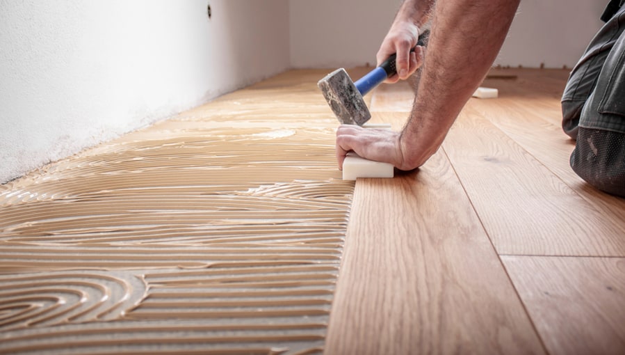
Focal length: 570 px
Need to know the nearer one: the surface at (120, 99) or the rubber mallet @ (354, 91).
the rubber mallet @ (354, 91)

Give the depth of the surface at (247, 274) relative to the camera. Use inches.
approx. 24.4 in

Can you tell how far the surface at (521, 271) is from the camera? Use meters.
approx. 0.608 m

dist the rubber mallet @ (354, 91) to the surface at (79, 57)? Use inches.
approx. 21.6 in

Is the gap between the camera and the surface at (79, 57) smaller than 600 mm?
no

